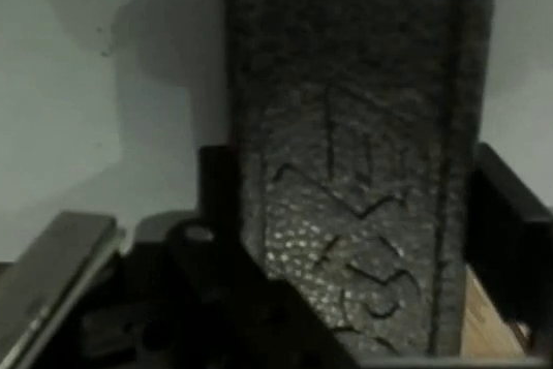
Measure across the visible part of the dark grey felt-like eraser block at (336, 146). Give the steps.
Physical size ~ 4.6 cm
Edge pixels: (236, 146), (474, 146)
Apparent size = 474 - 236 = 238 px
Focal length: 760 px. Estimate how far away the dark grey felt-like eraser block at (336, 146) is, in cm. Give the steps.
Depth = focal length * physical size / apparent size = 760 * 4.6 / 238 = 14.7 cm
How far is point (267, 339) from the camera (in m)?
0.091
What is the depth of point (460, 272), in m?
0.152
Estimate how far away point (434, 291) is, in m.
0.153
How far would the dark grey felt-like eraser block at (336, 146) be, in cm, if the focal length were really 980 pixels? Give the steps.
Depth = focal length * physical size / apparent size = 980 * 4.6 / 238 = 18.9 cm
